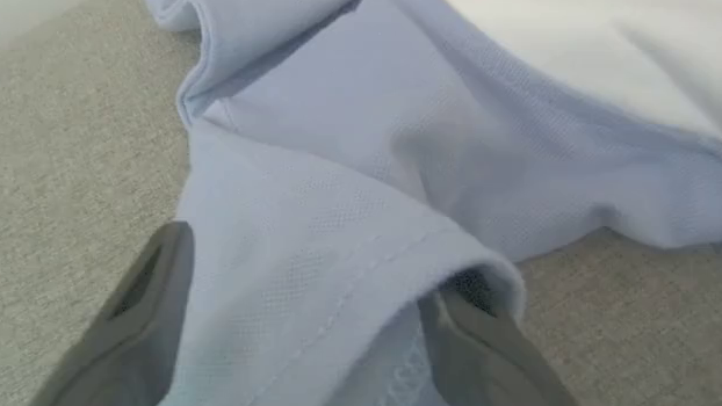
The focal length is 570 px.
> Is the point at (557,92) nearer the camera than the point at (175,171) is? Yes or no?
yes
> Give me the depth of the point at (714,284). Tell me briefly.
The scene depth at the point at (714,284) is 5.7 inches.
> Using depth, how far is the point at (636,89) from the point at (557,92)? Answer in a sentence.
Going straight from the point at (636,89) to the point at (557,92) covers 0.6 inches.
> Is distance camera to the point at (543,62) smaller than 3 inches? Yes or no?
no
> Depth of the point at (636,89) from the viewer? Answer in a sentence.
The distance from the camera to the point at (636,89) is 5.0 inches.
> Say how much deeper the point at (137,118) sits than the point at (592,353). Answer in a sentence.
Taking the point at (592,353) as the reference, the point at (137,118) is farther away by 2.5 inches.
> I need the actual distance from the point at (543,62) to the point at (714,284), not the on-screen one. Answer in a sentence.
The point at (543,62) and the point at (714,284) are 2.7 inches apart.
